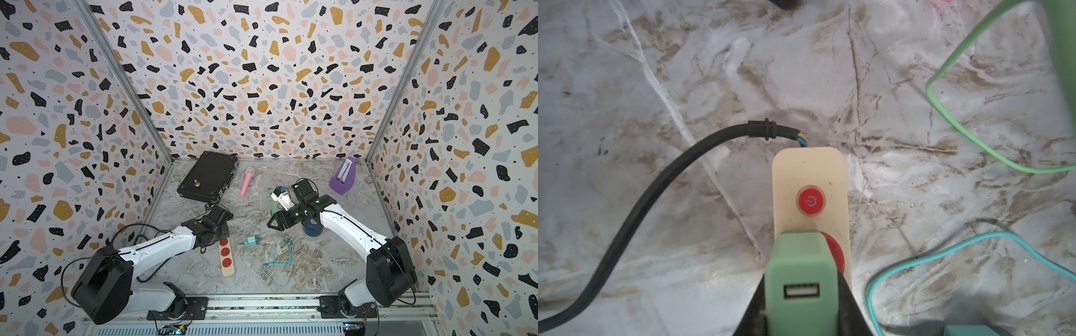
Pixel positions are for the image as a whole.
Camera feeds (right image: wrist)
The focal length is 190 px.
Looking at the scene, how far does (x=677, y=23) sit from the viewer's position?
5.12 inches

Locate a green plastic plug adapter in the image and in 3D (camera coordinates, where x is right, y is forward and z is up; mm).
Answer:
(801,268), at (-1, 70, -32)

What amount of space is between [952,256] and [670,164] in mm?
208

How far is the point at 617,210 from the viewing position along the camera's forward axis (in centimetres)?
12.5

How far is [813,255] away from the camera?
0.241ft

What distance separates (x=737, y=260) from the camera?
5.06 inches

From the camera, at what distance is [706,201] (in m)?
0.129

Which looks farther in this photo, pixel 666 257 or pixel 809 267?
pixel 666 257

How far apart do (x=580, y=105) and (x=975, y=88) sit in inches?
10.95

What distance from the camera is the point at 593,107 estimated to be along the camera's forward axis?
126mm

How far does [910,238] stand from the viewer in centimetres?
13.6

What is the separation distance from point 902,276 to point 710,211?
0.463ft

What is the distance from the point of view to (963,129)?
0.458 feet

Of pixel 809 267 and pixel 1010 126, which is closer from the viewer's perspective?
pixel 809 267

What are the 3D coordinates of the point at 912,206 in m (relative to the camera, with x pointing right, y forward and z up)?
(0.079, 0.136, -0.022)

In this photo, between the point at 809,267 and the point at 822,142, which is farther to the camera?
the point at 822,142

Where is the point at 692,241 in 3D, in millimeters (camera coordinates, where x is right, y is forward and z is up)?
(-75, 127, -42)

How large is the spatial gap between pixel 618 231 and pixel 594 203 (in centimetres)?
2.3
